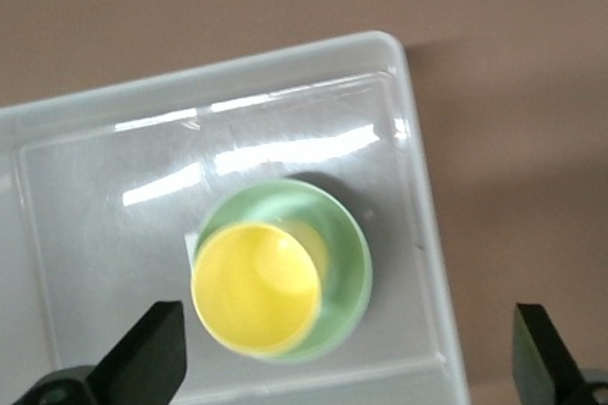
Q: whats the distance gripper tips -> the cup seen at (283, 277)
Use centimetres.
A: 21.1 centimetres
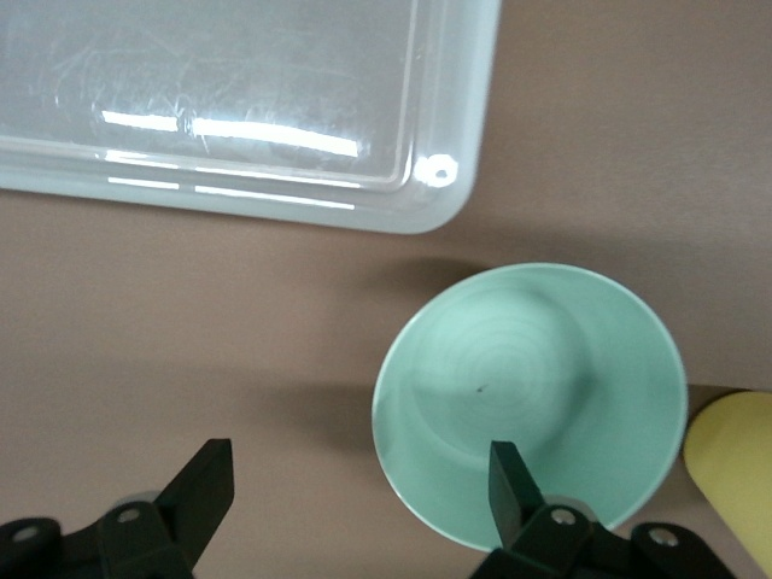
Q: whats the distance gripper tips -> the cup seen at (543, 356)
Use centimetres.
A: 10.2 centimetres
